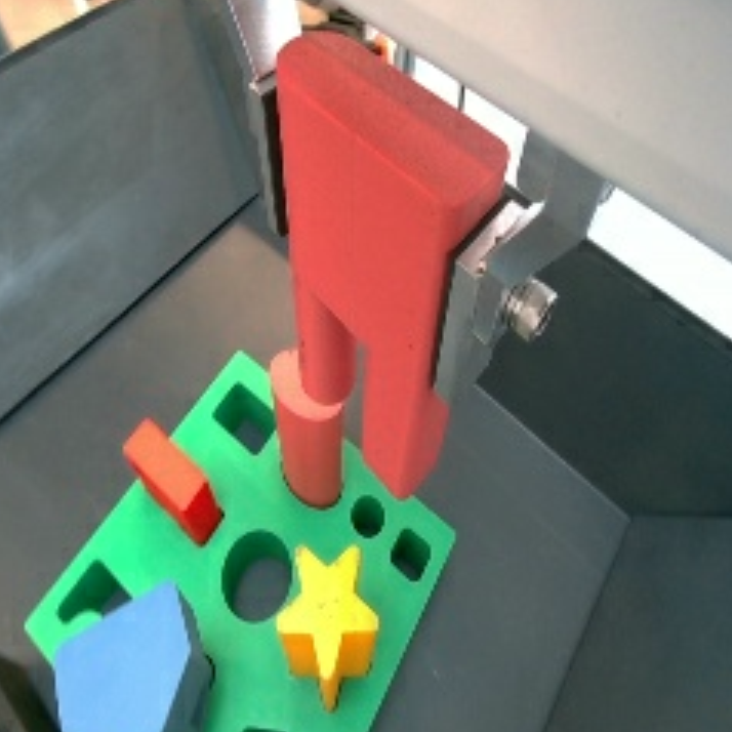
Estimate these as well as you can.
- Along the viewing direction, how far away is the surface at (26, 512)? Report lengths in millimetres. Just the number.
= 413
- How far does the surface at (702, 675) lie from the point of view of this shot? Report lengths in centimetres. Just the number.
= 32.4
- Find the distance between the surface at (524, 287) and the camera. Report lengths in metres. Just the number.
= 0.108
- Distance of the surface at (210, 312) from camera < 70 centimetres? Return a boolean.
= True
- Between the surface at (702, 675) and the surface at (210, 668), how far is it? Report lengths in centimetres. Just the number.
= 33.1
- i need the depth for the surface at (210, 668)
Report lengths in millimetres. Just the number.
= 322
